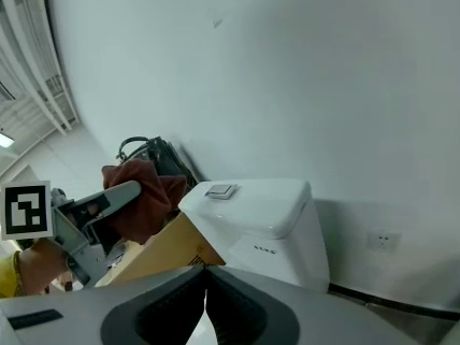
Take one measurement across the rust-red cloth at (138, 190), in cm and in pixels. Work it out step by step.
Actual size ≈ 12.3 cm
Edge pixels: (119, 234), (151, 162)
Size in pixels = √((151 − 119)² + (234 − 162)²) = 79 px
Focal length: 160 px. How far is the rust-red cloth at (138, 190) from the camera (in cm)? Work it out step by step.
Depth = focal length × actual size / size in pixels = 160 × 12.3 / 79 = 24.9 cm
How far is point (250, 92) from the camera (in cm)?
32.0
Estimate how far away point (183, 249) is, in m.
0.619
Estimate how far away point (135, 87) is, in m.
0.620
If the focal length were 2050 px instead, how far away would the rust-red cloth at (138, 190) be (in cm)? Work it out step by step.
Depth = focal length × actual size / size in pixels = 2050 × 12.3 / 79 = 319.2 cm
